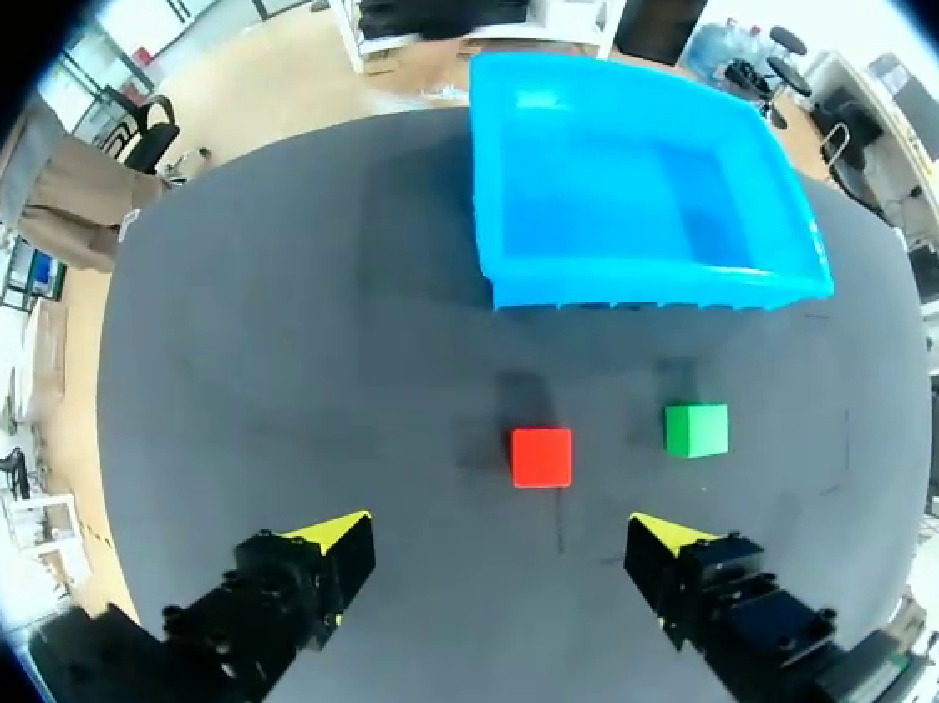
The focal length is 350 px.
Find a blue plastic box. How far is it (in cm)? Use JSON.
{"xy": [637, 186], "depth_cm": 21.0}
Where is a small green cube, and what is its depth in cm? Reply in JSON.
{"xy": [695, 428], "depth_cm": 17.5}
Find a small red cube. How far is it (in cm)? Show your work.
Location: (540, 448)
Opposite edges: (512, 457), (572, 457)
Apparent size = 572 − 512 = 60 px
Actual size ≈ 3.1 cm
Distance from the camera = focal length × actual size / apparent size = 350 × 3.1 / 60 = 18.1 cm
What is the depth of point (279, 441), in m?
0.20
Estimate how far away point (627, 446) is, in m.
0.20
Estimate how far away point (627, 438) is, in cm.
20.2
